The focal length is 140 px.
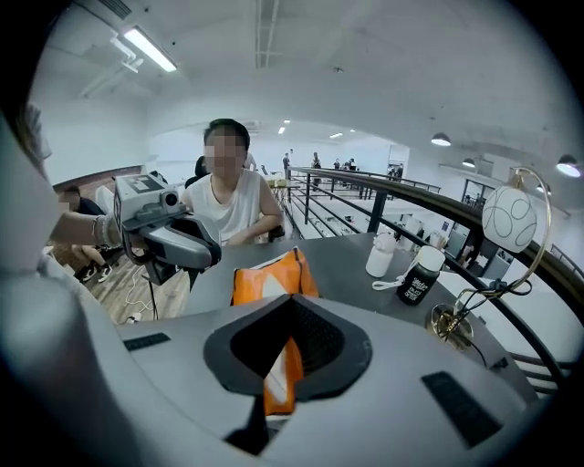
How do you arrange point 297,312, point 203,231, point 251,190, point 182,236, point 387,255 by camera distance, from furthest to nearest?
1. point 251,190
2. point 387,255
3. point 203,231
4. point 182,236
5. point 297,312

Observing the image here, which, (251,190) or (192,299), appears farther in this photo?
(251,190)

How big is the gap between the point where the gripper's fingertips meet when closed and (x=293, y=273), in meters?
0.027

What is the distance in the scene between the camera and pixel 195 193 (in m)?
0.581

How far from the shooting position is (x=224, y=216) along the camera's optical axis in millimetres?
634

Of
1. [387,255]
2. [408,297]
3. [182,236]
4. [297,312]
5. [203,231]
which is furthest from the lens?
[387,255]

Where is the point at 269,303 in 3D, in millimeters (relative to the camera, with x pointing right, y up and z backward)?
(-18, -54, -95)

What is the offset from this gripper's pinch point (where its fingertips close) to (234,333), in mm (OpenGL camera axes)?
(-23, 1, 48)

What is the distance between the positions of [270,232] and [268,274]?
608mm

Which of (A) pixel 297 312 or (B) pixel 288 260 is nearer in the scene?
(A) pixel 297 312

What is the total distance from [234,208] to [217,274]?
1.142 feet

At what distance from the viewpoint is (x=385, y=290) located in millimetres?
342

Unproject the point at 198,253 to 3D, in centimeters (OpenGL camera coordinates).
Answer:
(-9.1, -2.1, -11.6)

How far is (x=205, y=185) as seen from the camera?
58.8 cm

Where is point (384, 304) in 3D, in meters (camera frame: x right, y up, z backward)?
(0.242, -0.193, -0.303)

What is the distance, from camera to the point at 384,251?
1.145 feet

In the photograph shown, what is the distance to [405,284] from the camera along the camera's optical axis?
11.50 inches

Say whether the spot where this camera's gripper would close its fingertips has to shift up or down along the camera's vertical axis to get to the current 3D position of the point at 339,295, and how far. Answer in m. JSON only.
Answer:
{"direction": "down", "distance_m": 0.119}

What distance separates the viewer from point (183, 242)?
0.119 meters

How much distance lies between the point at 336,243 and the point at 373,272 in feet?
0.707

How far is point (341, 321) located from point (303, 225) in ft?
7.235

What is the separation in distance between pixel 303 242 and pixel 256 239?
25.8 centimetres

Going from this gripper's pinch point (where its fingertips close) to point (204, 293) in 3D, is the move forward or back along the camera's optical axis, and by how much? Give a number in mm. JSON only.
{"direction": "forward", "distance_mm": 219}

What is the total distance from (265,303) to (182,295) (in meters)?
1.658

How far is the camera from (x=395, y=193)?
1.989 feet

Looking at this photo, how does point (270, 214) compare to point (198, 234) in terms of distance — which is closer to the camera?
point (198, 234)

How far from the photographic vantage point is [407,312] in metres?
0.269
